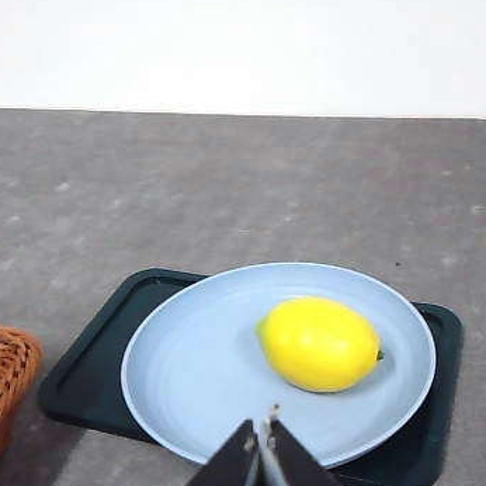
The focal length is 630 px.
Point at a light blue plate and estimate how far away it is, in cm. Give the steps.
Position in the image: (198, 375)
Endpoints: (124, 358), (434, 369)
Size in the image = sqrt((434 - 124)^2 + (369 - 358)^2) = 310 px
True size: about 19.7 cm
Depth = focal length * true size / size in the image = 630 * 19.7 / 310 = 40.0 cm
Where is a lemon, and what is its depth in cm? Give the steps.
Position in the image: (320, 343)
Endpoints: (279, 303), (357, 381)
Size in the image = sqrt((357 - 279)^2 + (381 - 303)^2) = 110 px
True size: about 6.7 cm
Depth = focal length * true size / size in the image = 630 * 6.7 / 110 = 38.4 cm
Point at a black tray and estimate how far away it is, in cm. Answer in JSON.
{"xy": [79, 393], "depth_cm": 43.4}
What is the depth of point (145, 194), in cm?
66.2
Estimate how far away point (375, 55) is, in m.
0.71
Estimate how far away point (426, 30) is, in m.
0.67
